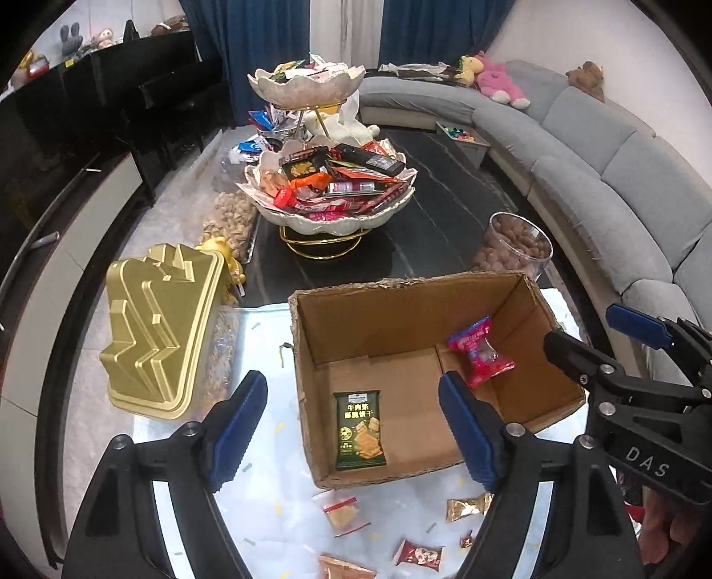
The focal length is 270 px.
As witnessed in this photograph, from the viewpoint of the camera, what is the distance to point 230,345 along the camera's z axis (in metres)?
0.323

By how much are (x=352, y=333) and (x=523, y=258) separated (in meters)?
0.215

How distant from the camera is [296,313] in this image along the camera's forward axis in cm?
20.5

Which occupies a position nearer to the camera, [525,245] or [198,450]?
[198,450]

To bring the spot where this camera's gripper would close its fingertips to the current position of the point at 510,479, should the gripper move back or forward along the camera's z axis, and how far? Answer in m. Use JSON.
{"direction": "back", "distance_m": 0.076}

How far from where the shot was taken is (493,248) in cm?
30.3

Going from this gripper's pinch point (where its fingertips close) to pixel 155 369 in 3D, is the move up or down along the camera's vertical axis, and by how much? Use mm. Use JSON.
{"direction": "down", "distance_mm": 25}

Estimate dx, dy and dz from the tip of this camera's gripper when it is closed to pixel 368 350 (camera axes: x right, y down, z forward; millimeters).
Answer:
(18, 22, 189)

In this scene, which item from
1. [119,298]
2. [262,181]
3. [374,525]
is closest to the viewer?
[119,298]

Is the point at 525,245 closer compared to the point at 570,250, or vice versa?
the point at 525,245

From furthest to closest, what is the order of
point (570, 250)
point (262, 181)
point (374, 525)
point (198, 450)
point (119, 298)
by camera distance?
1. point (570, 250)
2. point (262, 181)
3. point (374, 525)
4. point (119, 298)
5. point (198, 450)

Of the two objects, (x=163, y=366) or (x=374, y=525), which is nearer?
(x=163, y=366)

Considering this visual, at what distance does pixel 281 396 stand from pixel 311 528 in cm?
16.7

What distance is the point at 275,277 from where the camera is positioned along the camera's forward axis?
42.3cm

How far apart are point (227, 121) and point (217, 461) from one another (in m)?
2.599

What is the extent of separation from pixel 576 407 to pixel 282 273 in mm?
424

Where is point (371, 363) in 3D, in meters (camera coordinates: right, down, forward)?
(0.023, 0.075, 0.334)

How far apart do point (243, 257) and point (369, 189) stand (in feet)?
0.777

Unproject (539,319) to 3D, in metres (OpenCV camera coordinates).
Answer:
(0.188, 0.016, 0.230)

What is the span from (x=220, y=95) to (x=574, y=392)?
8.176ft

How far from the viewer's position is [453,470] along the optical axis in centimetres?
26.5

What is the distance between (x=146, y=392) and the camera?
190 mm

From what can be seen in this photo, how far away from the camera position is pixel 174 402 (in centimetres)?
20.1

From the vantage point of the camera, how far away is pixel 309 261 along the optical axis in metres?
0.442

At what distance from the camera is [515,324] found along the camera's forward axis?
268mm

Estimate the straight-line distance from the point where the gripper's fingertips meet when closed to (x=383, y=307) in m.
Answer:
0.123

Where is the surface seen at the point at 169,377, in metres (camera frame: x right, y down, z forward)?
(-0.168, 0.068, 0.203)
